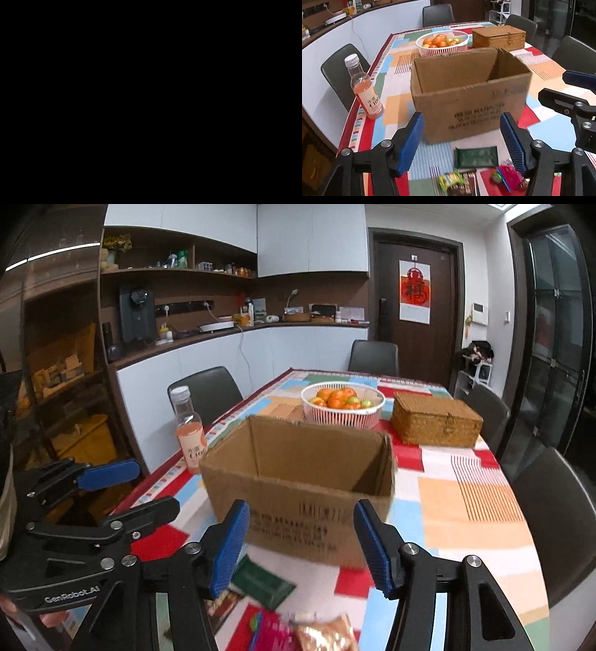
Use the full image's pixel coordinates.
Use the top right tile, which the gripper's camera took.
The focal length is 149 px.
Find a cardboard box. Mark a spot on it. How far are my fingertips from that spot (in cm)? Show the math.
Where the fingertips would meet: pixel (461, 115), depth ≈ 13.1 cm
Cardboard box: pixel (471, 93), depth ≈ 25.1 cm
Ahead = object depth − fingertip depth = 25.1 − 13.1 = 12.0 cm
Right of the fingertips ≈ 1.5 cm
Down from the fingertips ≈ -0.6 cm
Distance = √(ahead² + right² + down²) = √(12.0² + 1.5² + (-0.6)²) = 12.1 cm
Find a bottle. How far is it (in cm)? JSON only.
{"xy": [366, 87], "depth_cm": 33.5}
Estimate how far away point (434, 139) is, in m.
0.303
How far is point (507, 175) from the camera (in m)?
0.219
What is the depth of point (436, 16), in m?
1.685
